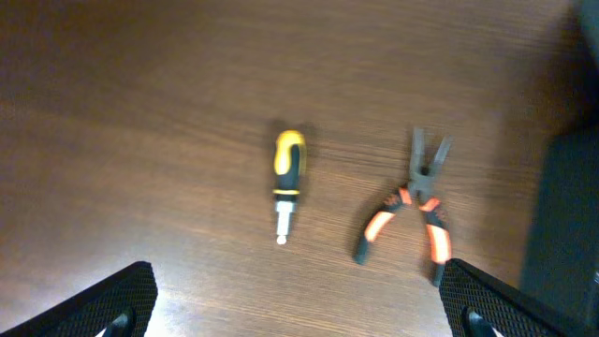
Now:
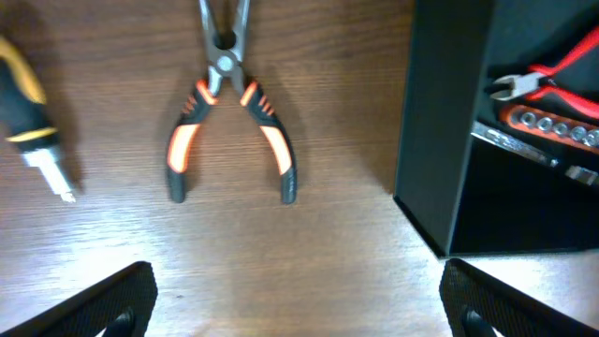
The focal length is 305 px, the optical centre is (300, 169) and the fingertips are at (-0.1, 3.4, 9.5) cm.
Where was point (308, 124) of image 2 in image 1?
[457, 235]
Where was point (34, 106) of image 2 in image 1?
[297, 176]
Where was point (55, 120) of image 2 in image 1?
[300, 187]
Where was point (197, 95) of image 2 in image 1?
[400, 196]
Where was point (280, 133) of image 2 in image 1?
[445, 233]
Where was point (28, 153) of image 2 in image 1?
[280, 202]
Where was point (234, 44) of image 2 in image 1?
[427, 173]
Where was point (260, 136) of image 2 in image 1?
[424, 234]
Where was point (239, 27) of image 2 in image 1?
[433, 165]
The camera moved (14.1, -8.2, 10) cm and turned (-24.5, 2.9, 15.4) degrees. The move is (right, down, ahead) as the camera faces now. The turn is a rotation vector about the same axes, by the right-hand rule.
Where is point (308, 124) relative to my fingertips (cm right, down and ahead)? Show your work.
In image 1: (457, 235)
Lens distortion: small
With the camera's turn undone = (457, 235) rotated by (24.5, -2.9, -15.4) degrees = (436, 61)
Disparity in x = 436 − 308 = 128 px
Pixels from centre = 436 − 300 = 136 px
Depth = (focal length × move right − pixels from centre × move ahead) / disparity = (305 × 14.1 − 136 × 10) / 128 = (4300.5 − 1360) / 128 = 2940.5 / 128 = 23.0 cm
Right of the camera = (x − centre x) × depth / focal length = (308 − 300) × 23.0 / 305 = 0.6 cm
Down from the camera = (y − centre y) × depth / focal length = (124 − 169) × 23.0 / 305 = -3.4 cm
Offset = (right, down, depth) − fingertips = (0.6, -3.4, 23.0) − (-0.1, 3.4, 9.5) = (0.7, -6.8, 13.5) cm
Between the fingers? no
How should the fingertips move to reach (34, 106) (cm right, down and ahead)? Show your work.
In image 1: (297, 176)
Lens distortion: small
With the camera's turn undone = (297, 176) rotated by (24.5, -2.9, -15.4) degrees = (264, 43)
Disparity in x = 264 − 34 = 230 px
Pixels from centre = 264 − 300 = -36 px
Depth = (focal length × move right − pixels from centre × move ahead) / disparity = (305 × 14.1 − (-36) × 10) / 230 = (4300.5 − (-360)) / 230 = 4660.5 / 230 = 20.3 cm
Right of the camera ≈ -18.0 cm
Down from the camera ≈ -4.3 cm
Offset = (right, down, depth) − fingertips = (-18.0, -4.3, 20.3) − (-0.1, 3.4, 9.5) = (-17.9, -7.7, 10.8) cm
Between the fingers? no
